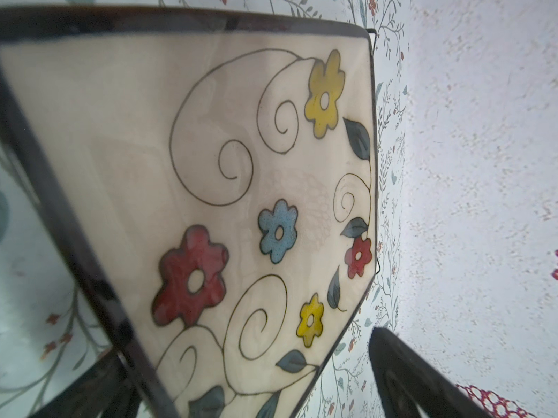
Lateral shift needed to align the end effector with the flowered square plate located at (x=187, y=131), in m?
Maybe 0.027 meters to the left.
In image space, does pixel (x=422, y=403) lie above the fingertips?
No.
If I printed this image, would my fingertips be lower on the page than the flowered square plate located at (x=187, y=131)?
Yes.
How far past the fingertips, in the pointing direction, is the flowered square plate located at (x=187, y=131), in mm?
Around 30 millimeters forward.
